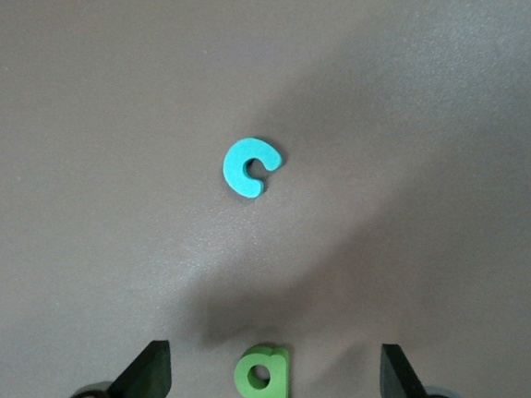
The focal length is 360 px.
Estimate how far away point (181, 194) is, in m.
0.164
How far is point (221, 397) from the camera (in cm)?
17.4
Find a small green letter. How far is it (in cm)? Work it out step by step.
Location: (273, 391)
Endpoints: (235, 383), (288, 383)
Span in pixels = 288 − 235 = 53 px
Physical span ≈ 2.4 cm
Distance from the camera = focal length × physical span / span in pixels = 360 × 2.4 / 53 = 16.3 cm
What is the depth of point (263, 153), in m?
0.153
